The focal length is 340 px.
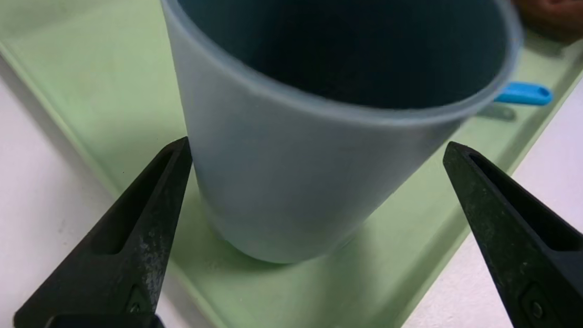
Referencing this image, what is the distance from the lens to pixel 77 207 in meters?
0.141

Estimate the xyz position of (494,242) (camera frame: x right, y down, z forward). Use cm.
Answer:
(5.6, 2.2, 9.4)

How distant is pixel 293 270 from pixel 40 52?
17.1 cm

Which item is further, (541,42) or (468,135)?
(541,42)

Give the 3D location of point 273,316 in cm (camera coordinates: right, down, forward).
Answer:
(-0.7, 5.8, 12.9)

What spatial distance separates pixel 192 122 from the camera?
0.256 feet

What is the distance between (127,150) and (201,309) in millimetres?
79

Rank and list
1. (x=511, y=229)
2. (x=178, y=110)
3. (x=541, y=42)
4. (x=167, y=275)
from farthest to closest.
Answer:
(x=541, y=42) → (x=178, y=110) → (x=167, y=275) → (x=511, y=229)

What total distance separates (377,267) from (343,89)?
0.079 meters

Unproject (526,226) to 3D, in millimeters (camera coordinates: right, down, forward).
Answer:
(57, 15, 82)

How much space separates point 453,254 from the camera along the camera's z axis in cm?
15.0

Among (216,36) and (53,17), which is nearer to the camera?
(216,36)

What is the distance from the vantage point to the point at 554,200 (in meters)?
0.180

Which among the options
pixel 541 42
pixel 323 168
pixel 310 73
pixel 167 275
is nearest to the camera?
pixel 323 168

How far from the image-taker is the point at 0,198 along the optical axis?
13.8 centimetres

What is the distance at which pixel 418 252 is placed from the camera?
15.1cm

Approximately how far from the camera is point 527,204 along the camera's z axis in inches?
3.54

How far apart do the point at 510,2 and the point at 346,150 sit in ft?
0.850

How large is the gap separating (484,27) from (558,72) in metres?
0.222

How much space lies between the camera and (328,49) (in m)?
0.104

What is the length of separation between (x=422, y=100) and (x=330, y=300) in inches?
3.42

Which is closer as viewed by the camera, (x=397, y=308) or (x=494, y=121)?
(x=397, y=308)

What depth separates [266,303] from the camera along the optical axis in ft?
0.431
